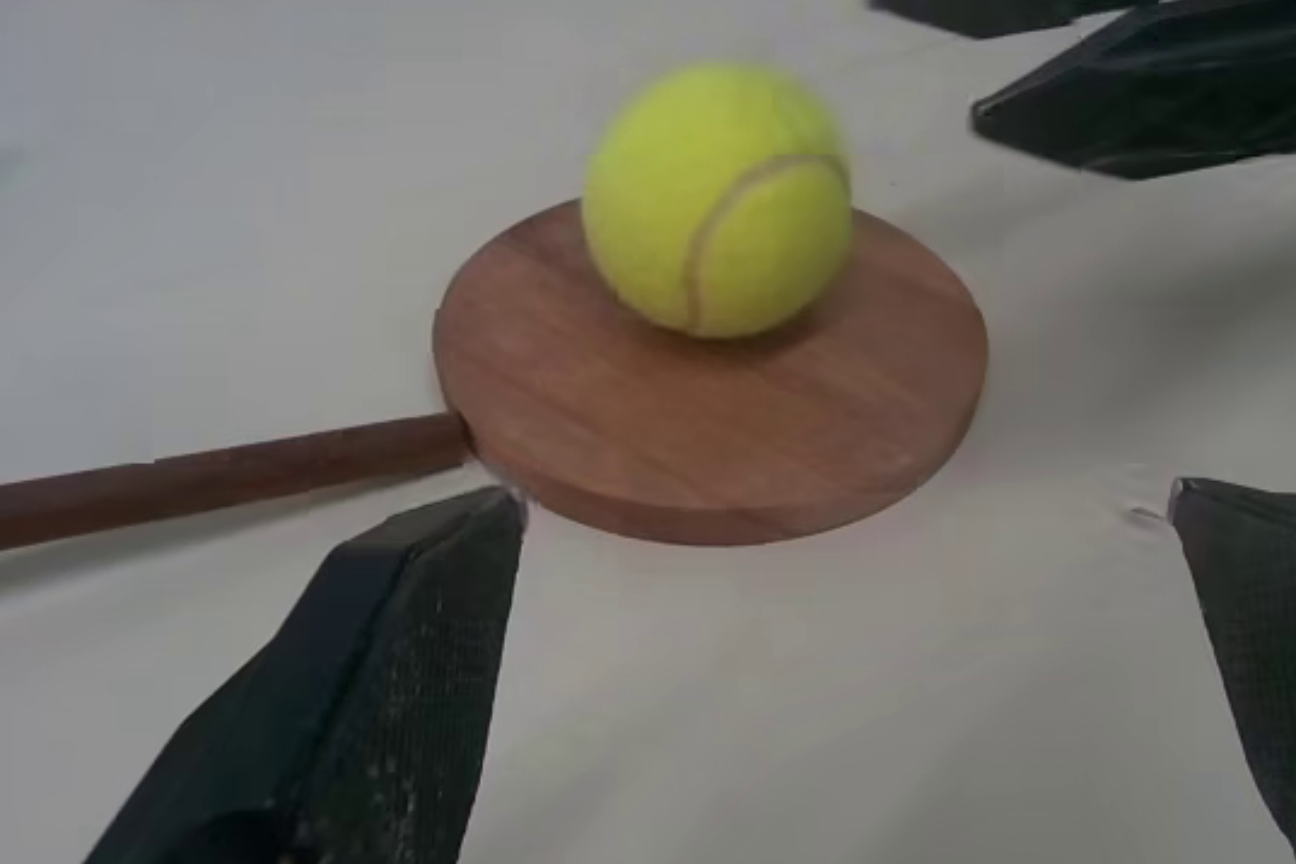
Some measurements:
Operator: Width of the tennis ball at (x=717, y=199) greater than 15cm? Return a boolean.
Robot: False
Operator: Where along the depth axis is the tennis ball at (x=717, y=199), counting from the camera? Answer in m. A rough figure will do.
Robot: About 0.21m.
